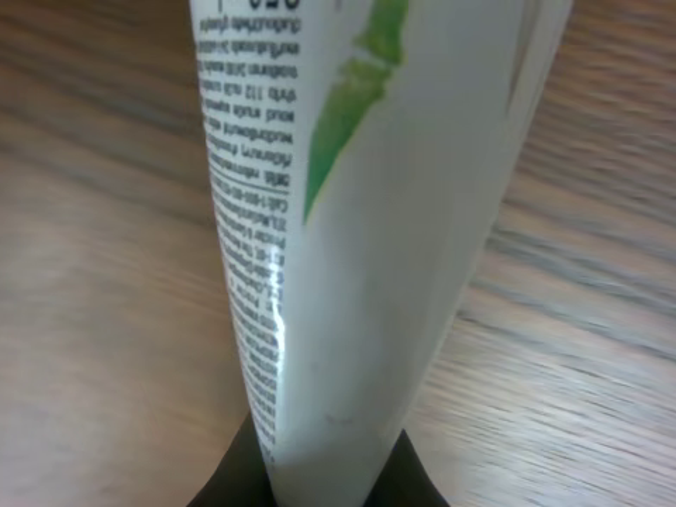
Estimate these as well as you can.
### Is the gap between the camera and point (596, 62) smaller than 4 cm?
nope

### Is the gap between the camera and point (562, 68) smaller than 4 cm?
nope

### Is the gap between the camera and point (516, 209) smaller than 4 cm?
nope

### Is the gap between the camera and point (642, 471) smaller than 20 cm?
yep

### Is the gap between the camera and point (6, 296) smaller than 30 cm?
yep

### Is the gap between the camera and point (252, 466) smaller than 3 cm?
nope

